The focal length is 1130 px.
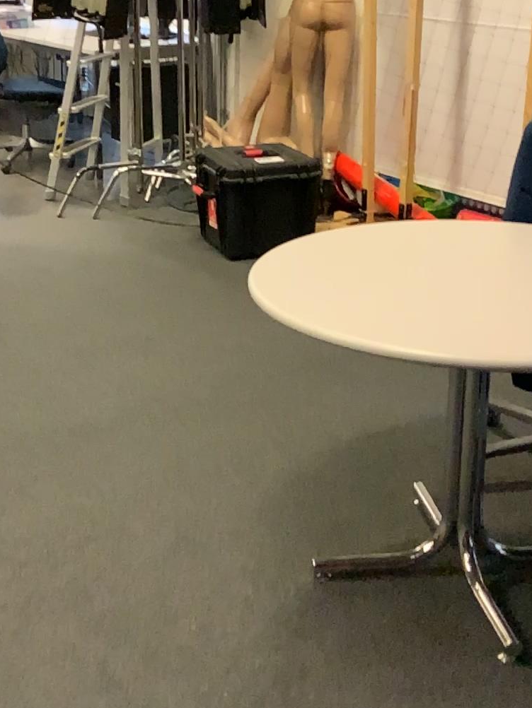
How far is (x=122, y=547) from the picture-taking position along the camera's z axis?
2.79m

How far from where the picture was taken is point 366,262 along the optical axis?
8.26 feet

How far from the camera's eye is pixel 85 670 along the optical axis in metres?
2.35

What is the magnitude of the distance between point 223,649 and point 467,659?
1.67ft

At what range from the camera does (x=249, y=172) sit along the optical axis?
16.0ft

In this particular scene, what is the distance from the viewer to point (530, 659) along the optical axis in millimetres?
2429

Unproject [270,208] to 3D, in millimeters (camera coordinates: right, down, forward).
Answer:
(22, -627, 4851)

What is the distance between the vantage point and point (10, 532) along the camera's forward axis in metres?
2.83

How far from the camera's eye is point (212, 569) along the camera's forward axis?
271cm

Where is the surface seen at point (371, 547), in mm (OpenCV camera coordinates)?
(259, 477, 2845)

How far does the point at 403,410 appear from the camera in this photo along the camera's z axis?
3569 millimetres

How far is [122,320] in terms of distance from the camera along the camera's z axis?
421 cm

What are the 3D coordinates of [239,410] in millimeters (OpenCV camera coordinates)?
(-85, 175, 3536)
